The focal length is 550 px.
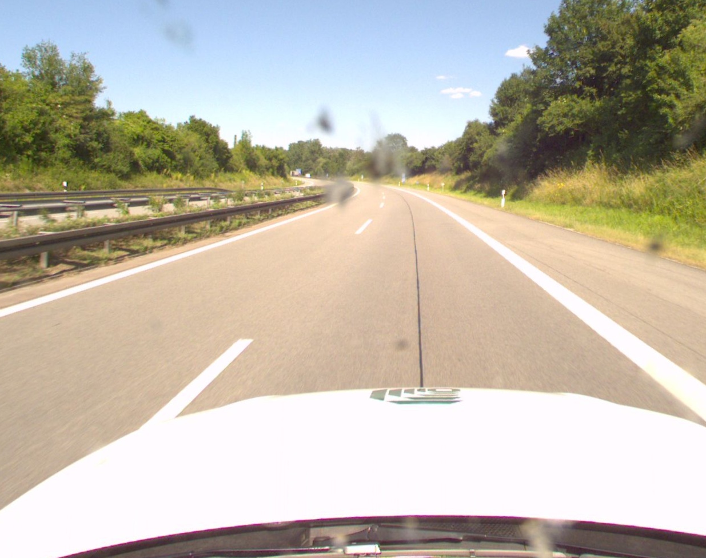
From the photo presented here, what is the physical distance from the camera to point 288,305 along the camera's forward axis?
24.1 feet

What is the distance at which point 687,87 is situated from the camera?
69.0 ft

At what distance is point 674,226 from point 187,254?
14.4 m

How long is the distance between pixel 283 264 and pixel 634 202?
16612 millimetres

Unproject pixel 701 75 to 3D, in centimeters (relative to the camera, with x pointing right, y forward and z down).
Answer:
(1421, 2022, -803)

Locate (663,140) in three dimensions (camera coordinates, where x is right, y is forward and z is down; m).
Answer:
(13.98, 22.95, -6.01)

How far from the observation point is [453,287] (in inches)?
313

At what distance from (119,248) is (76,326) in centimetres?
663

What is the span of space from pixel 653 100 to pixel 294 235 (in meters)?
18.7

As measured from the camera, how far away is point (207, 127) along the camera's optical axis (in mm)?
76040

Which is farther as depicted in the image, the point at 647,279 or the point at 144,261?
the point at 144,261

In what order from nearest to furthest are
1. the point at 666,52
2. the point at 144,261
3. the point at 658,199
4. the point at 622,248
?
1. the point at 622,248
2. the point at 144,261
3. the point at 658,199
4. the point at 666,52

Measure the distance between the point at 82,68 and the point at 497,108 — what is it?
1612 inches

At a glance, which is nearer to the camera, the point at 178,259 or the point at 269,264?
the point at 269,264

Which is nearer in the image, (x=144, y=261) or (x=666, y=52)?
(x=144, y=261)

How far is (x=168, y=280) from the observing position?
9640mm

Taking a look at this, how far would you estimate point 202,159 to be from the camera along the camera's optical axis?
71570 millimetres

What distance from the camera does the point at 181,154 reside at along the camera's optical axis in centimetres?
6394

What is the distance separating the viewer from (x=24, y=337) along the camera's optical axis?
249 inches

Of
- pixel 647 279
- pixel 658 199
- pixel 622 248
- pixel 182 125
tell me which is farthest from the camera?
pixel 182 125

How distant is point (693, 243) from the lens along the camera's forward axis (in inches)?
508

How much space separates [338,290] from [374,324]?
202 centimetres

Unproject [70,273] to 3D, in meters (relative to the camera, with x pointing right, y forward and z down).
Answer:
(-5.00, 10.65, -0.18)
